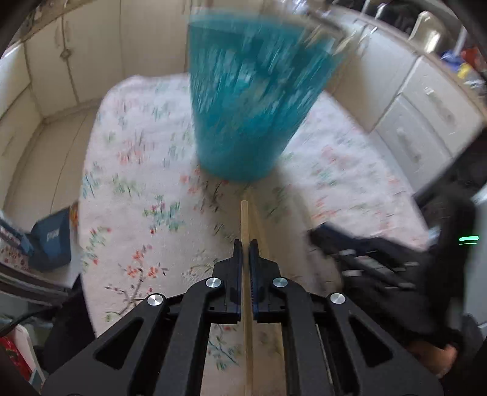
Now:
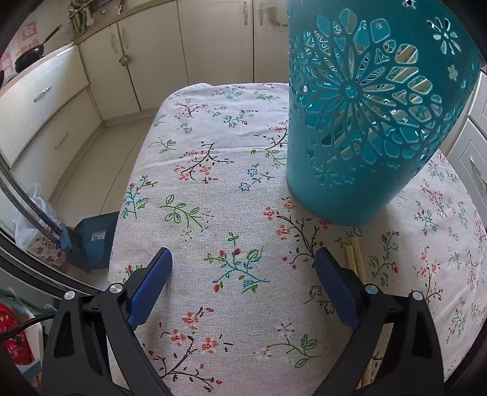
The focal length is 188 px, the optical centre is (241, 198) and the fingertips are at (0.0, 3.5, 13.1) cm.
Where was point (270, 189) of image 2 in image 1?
[185, 161]
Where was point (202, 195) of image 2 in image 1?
[137, 171]
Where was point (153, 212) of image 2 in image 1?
[104, 188]
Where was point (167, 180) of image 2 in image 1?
[111, 164]
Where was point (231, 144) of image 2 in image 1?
[157, 131]
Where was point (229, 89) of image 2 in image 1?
[157, 84]
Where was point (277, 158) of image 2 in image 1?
[190, 137]
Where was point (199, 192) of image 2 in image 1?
[135, 169]
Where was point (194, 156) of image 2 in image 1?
[129, 143]
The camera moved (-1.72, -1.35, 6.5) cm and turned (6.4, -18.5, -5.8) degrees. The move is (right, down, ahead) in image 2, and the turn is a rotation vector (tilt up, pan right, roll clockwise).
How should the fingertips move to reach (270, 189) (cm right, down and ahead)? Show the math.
Match in image 1: (185, 161)
Lens distortion: too large to triangulate
Depth by eye ≈ 15.7 cm
Right of the camera = (x - centre x) × depth / focal length = (270 - 241) × 15.7 / 188 = 2.4 cm
Down from the camera = (y - centre y) × depth / focal length = (189 - 198) × 15.7 / 188 = -0.8 cm
From the fingertips = (right, down, depth) - fingertips = (2.4, -0.8, 15.7) - (0.0, 3.5, 13.1) = (2.4, -4.3, 2.6) cm
Is that point where the fingertips would close? no
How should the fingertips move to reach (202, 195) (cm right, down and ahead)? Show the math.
Match in image 1: (137, 171)
Lens distortion: too large to triangulate
Depth by eye ≈ 15.3 cm
Right of the camera = (x - centre x) × depth / focal length = (202 - 241) × 15.3 / 188 = -3.2 cm
Down from the camera = (y - centre y) × depth / focal length = (195 - 198) × 15.3 / 188 = -0.2 cm
From the fingertips = (right, down, depth) - fingertips = (-3.2, -0.2, 15.3) - (0.0, 3.5, 13.1) = (-3.2, -3.7, 2.2) cm
Is that point where the fingertips would close? no
